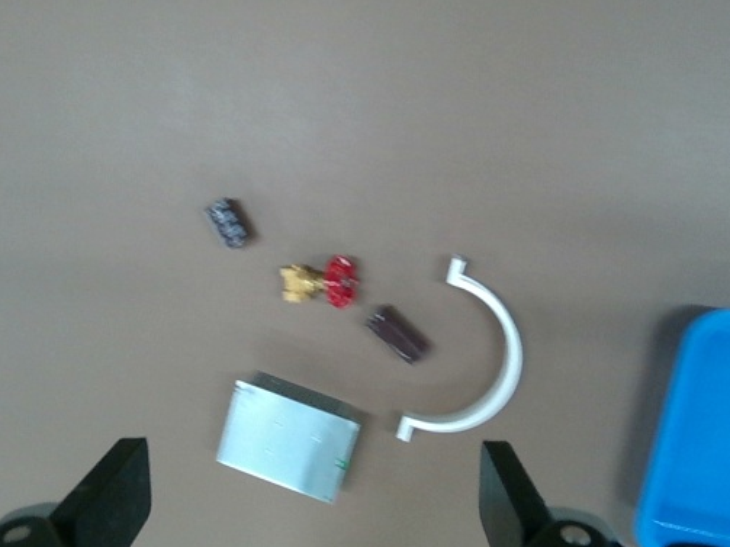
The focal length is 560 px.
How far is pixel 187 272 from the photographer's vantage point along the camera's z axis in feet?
1.989

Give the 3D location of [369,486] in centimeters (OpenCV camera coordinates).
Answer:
(0.4, 23.5, 62.6)

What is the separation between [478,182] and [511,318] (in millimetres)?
142

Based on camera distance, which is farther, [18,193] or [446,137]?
[18,193]

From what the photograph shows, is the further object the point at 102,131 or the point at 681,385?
the point at 102,131

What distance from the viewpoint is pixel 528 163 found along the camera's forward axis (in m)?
0.544

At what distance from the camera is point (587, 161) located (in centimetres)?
53.8

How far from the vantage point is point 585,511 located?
598mm

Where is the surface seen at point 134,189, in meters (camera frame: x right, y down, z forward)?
(-0.249, -0.091, 0.596)

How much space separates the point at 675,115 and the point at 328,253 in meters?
0.354

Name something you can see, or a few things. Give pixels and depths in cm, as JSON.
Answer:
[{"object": "metal box", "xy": [288, 440], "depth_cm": 58.6}]

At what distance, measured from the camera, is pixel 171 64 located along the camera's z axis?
0.566 m

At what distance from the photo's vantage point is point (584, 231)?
0.550 metres

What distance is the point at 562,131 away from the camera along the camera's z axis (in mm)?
535

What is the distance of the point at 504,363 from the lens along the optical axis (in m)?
0.583

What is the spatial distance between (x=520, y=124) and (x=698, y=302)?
0.244 metres

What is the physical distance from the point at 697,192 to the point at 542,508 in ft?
1.676

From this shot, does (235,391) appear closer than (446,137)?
No
